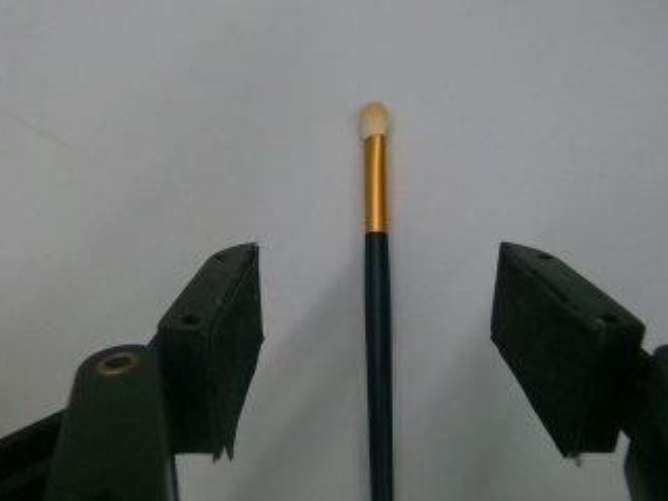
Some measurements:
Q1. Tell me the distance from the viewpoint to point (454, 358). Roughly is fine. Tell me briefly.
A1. About 138 millimeters from the camera.

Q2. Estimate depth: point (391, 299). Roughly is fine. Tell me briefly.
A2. 145 millimeters or so.

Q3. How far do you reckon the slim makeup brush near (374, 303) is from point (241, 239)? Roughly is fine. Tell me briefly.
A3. About 52 millimeters, straight-line.

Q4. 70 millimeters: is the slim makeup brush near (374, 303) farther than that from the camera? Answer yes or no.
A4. Yes

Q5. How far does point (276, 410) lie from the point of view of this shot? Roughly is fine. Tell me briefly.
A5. Roughly 139 millimeters.

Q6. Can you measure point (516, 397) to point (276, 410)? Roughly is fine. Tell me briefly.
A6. About 72 millimeters.

